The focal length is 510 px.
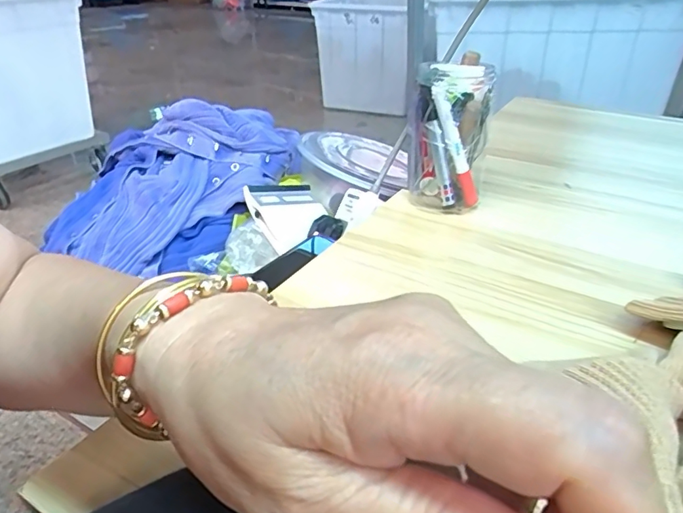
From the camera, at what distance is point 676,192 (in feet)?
2.01

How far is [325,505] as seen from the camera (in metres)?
0.11

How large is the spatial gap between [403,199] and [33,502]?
46.8 cm

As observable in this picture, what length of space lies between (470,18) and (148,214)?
1568 mm

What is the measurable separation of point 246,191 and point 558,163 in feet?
1.40

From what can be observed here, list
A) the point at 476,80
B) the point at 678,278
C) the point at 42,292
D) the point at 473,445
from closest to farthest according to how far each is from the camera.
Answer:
1. the point at 473,445
2. the point at 42,292
3. the point at 678,278
4. the point at 476,80

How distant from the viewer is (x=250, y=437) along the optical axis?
0.11 metres

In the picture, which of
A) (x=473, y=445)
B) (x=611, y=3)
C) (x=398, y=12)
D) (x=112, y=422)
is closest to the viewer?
(x=473, y=445)

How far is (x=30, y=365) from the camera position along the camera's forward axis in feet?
0.76

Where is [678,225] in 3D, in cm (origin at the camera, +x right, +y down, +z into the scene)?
(35.0, -3.2, 53.3)

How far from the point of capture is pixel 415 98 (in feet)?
1.81

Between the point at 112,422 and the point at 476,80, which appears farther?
the point at 476,80

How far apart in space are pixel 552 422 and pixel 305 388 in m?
0.05

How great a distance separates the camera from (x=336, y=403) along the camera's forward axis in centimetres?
10.6

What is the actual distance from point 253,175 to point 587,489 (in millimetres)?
664

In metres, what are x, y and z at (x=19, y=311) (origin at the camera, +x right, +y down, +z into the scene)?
(-0.152, 0.026, 0.243)

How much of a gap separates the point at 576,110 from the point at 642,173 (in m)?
0.26

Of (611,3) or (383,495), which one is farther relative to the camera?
(611,3)

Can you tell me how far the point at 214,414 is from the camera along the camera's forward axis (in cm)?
12.2

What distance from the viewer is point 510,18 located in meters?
1.83

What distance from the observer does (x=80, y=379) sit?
0.705 feet

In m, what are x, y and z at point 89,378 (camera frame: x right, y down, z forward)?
(-0.104, 0.050, 0.212)

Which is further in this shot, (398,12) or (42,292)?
(398,12)
